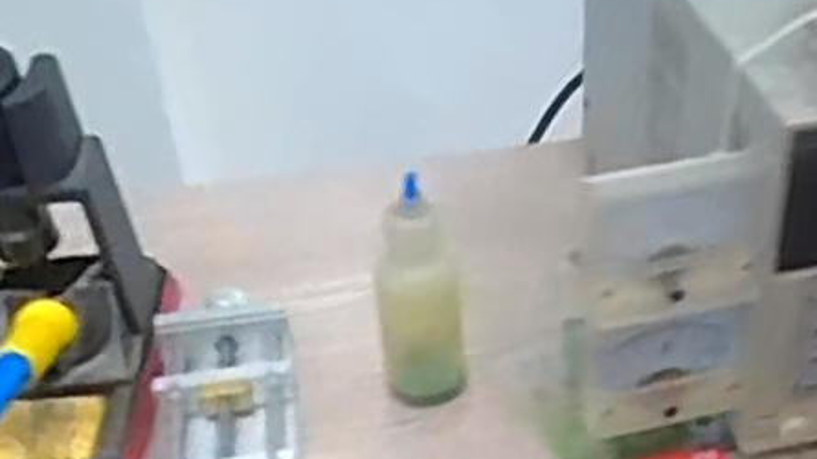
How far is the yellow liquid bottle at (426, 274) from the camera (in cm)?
48.9
